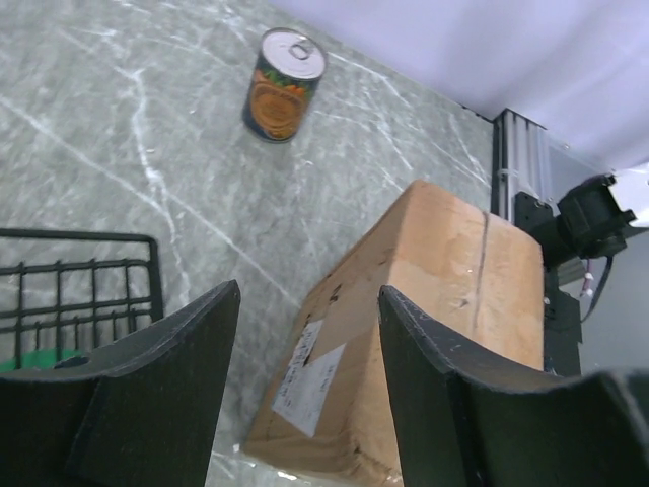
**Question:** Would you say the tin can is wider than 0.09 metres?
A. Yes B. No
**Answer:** B

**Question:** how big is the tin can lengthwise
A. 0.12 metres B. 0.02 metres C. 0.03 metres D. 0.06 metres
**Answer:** A

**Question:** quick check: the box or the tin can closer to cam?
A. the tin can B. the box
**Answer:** B

